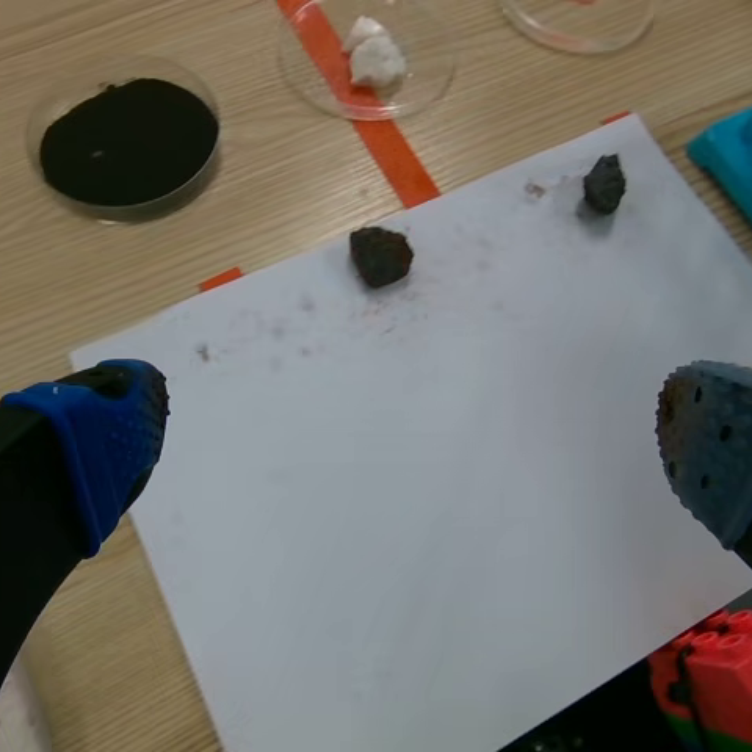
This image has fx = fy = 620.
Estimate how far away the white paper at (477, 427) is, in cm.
25.4
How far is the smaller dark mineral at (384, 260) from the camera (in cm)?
25.8
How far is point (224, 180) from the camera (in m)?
0.287
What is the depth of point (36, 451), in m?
0.079
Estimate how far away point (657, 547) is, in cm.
24.0
